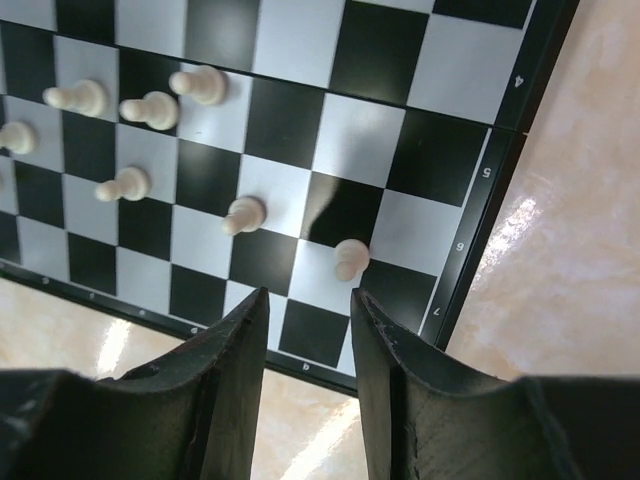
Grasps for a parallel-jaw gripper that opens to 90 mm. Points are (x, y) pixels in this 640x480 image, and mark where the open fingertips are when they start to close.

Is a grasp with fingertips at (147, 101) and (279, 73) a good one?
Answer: No

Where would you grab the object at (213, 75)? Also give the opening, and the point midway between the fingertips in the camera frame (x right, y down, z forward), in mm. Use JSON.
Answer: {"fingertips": [[156, 45], [256, 126]], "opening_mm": 52, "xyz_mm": [-46, -64, 159]}

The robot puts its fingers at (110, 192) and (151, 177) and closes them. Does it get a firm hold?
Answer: Yes

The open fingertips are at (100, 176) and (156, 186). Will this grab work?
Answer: Yes

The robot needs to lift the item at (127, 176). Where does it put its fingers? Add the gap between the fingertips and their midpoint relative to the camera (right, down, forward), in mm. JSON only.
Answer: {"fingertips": [[118, 153], [146, 214]], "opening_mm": 30, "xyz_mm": [-88, -28, 182]}

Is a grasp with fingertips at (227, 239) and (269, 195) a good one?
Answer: Yes

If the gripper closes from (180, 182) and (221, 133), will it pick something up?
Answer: No

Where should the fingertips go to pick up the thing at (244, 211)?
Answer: [[222, 234], [270, 195]]

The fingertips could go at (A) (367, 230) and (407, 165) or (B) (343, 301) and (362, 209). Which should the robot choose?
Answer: B

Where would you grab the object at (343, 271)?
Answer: [[336, 285], [368, 228]]

